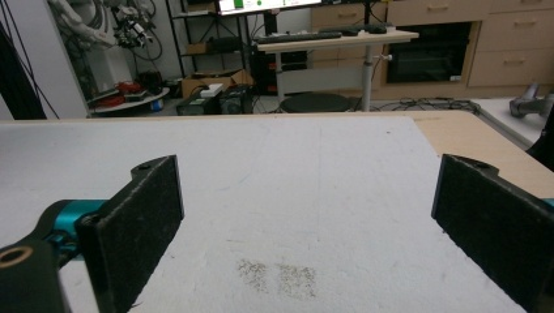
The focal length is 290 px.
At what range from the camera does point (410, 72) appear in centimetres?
248.4

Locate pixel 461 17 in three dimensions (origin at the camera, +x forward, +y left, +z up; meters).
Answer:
(2.146, -1.411, 1.058)

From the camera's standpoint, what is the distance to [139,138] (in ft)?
1.419

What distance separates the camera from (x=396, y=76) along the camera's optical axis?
99.30 inches

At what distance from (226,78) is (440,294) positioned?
2.442 m

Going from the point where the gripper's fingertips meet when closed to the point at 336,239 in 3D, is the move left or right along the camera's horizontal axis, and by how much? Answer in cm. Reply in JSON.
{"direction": "right", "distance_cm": 3.6}

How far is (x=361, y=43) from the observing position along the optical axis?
1358 millimetres

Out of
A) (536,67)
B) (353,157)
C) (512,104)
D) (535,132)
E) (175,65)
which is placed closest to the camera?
(353,157)

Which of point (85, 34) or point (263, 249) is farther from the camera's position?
point (85, 34)

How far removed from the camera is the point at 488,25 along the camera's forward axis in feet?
7.042

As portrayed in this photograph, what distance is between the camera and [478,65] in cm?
228.2

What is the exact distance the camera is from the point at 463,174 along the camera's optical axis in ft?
0.275

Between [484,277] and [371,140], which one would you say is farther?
[371,140]

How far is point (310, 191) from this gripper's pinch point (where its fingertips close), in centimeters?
16.4

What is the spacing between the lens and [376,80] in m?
2.544

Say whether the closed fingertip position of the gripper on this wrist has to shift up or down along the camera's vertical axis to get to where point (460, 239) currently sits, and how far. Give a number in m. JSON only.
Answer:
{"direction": "down", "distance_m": 0.019}

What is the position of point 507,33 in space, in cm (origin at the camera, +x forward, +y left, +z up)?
(214.6, -175.7, 93.8)

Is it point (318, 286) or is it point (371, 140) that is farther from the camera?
point (371, 140)

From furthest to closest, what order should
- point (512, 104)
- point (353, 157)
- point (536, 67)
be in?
1. point (536, 67)
2. point (512, 104)
3. point (353, 157)

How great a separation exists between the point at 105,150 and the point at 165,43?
3260 mm

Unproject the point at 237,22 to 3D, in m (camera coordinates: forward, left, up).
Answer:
(2.912, 0.406, 1.375)

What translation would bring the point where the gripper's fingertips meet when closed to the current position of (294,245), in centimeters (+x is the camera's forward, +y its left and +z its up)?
(9.9, -0.5, -6.0)

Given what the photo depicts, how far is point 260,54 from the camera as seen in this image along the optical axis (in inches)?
107.00

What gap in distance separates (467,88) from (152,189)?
289.6 centimetres

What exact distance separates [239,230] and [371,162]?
0.545ft

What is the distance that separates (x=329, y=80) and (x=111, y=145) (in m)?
1.592

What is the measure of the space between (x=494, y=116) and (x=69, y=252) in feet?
8.077
